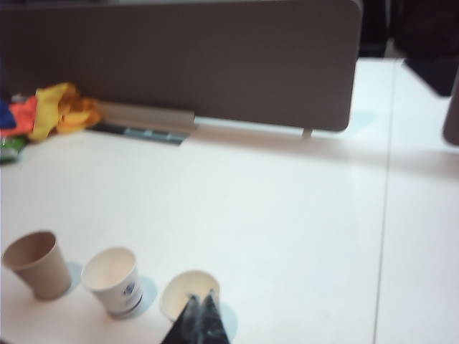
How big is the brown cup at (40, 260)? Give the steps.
Physical span ≈ 10.6 cm
Endpoints: (19, 239), (67, 288)
Span in the image = sqrt((67 - 19)^2 + (288 - 239)^2) = 69 px
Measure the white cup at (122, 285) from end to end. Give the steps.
Physical span ≈ 9.5 cm
Endpoints: (95, 255), (139, 303)
Span in the image = sqrt((139 - 95)^2 + (303 - 255)^2) = 65 px
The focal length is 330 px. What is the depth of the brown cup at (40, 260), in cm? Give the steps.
Distance from the camera = focal length * physical span / span in the image = 330 * 10.6 / 69 = 50.7 cm
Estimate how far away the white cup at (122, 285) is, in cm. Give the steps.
Distance from the camera = focal length * physical span / span in the image = 330 * 9.5 / 65 = 48.2 cm
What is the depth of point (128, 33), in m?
0.887
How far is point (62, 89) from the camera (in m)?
0.984
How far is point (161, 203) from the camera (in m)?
0.690
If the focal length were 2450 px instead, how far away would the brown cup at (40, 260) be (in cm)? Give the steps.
Distance from the camera = focal length * physical span / span in the image = 2450 * 10.6 / 69 = 376.4 cm
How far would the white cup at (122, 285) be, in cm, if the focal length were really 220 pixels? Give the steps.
Distance from the camera = focal length * physical span / span in the image = 220 * 9.5 / 65 = 32.2 cm
